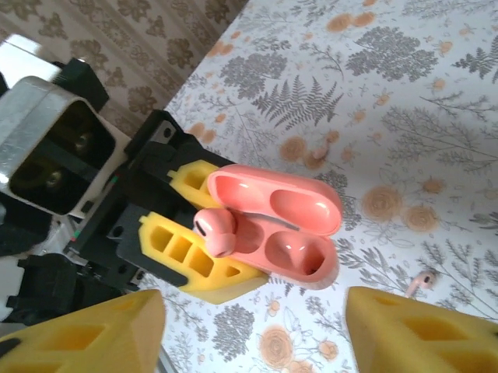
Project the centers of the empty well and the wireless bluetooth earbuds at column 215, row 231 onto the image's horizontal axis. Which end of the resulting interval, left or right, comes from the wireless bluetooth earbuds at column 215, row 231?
left
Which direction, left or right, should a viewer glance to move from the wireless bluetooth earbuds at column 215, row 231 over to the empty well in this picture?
right
